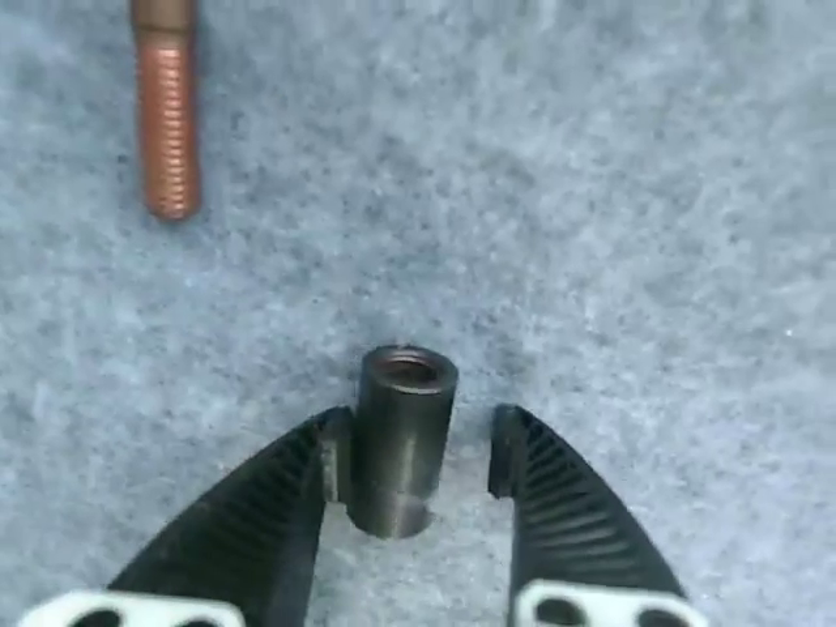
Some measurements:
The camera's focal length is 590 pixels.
the dark sleeve at pixel 395,457, width
-> 0.017 m
What distance separates the copper-coloured bolt at pixel 167,131 from the grey tabletop at pixel 653,196?
a) 0.145 m
b) 0.081 m
-> b)
How far does the dark sleeve at pixel 395,457 extend at its longest?
a) 0.036 m
b) 0.019 m
-> a)
Depth estimate for the dark sleeve at pixel 395,457, please.
a) 0.103 m
b) 0.060 m
-> a)
Along the viewing direction, how far away is the grey tabletop at pixel 653,196?
a) 0.104 m
b) 0.068 m
-> a)
What depth does the camera see the copper-coloured bolt at pixel 167,131 at?
a) 0.157 m
b) 0.092 m
c) 0.031 m
d) 0.054 m
-> b)
